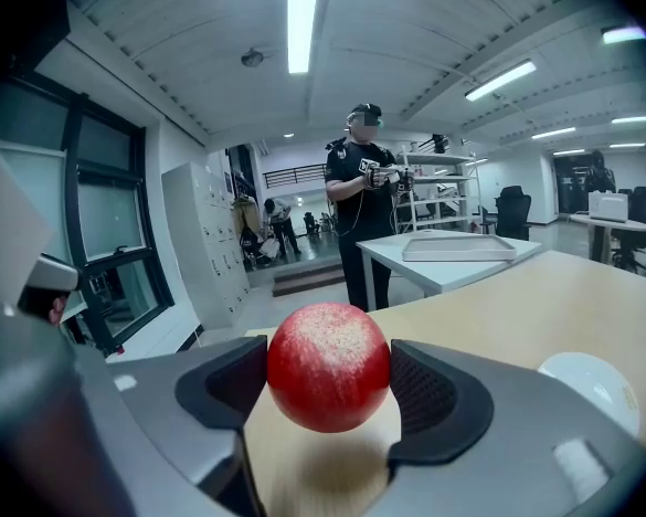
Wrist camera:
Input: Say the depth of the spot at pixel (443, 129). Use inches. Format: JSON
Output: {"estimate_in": 104.9}
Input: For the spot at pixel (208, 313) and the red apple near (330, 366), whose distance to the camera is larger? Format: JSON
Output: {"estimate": "spot at pixel (208, 313)"}
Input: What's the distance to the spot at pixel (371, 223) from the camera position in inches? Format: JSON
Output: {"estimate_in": 41.1}
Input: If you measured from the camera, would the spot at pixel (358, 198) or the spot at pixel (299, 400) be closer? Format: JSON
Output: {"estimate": "spot at pixel (299, 400)"}
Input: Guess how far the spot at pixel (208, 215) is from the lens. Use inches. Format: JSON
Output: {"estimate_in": 64.4}
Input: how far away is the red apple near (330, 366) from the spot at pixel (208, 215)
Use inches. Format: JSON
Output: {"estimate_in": 82.4}
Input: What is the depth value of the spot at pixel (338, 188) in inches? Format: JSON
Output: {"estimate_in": 36.1}
